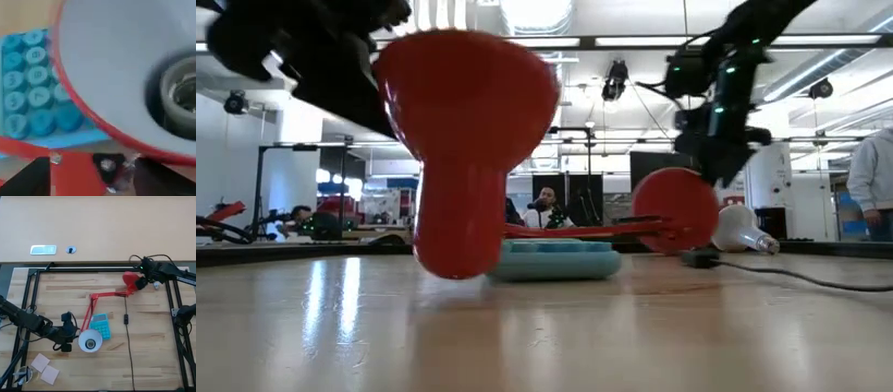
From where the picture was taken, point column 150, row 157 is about 10.1 centimeters away.
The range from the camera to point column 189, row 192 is 7.7 centimeters.
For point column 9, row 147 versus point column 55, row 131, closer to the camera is point column 9, row 147.
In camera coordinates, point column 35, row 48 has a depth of 25.4 centimeters.
